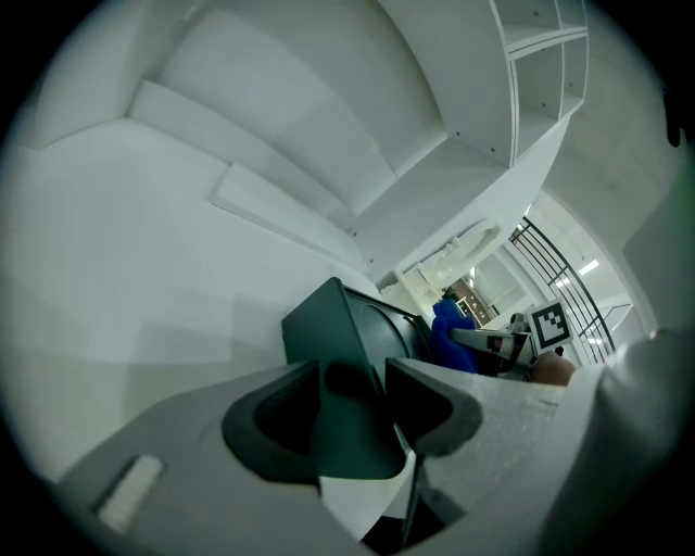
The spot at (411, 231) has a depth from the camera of 43.0 cm.
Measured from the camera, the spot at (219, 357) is 9.7 cm away.
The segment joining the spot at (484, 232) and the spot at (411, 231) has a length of 120.7 cm.
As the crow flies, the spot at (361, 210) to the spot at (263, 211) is 38.7 cm.
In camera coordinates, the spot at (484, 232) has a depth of 111.6 cm.
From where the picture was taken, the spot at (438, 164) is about 41.0 cm away.
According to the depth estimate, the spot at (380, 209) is 51.5 cm from the camera.
